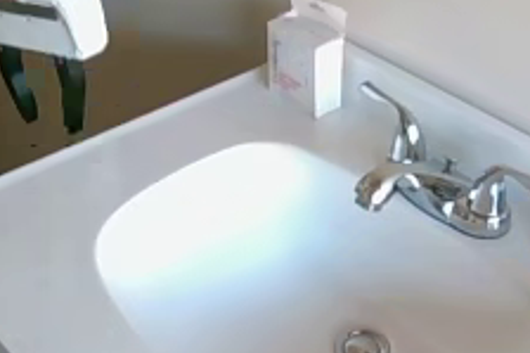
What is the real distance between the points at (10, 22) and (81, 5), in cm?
10.7
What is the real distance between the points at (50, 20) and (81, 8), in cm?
4.0
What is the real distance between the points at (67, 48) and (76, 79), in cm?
6.0
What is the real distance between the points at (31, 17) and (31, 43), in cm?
3.2
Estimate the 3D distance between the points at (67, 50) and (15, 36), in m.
0.083
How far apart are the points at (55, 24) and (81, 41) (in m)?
0.036
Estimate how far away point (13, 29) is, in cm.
98.6
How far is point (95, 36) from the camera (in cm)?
94.3
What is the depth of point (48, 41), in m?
0.957
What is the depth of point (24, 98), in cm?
104.7
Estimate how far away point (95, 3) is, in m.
0.940
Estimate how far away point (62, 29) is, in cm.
93.5
